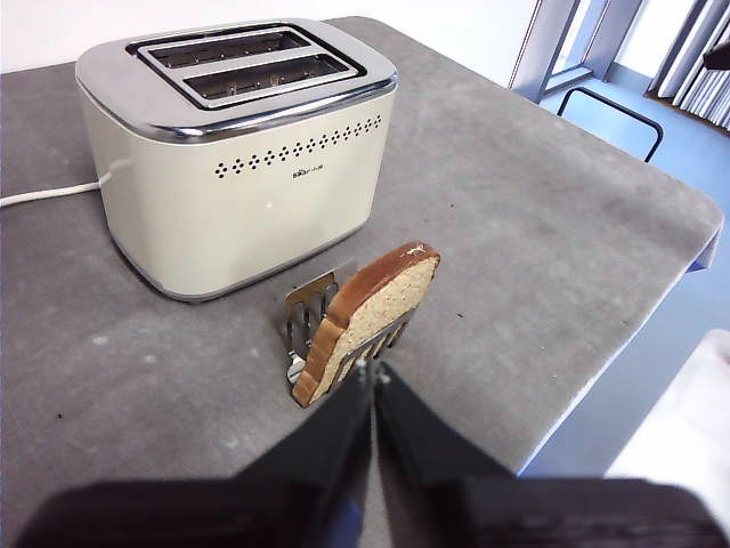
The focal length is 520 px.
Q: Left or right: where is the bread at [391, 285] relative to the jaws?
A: right
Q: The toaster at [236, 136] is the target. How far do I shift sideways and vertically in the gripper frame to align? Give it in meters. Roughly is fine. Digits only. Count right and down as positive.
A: (-0.10, -0.04)
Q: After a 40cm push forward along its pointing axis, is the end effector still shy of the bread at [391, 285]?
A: No
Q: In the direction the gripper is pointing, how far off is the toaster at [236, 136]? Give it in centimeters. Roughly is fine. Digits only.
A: 26
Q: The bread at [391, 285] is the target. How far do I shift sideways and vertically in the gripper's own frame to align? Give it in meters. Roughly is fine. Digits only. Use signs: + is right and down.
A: (0.01, 0.05)
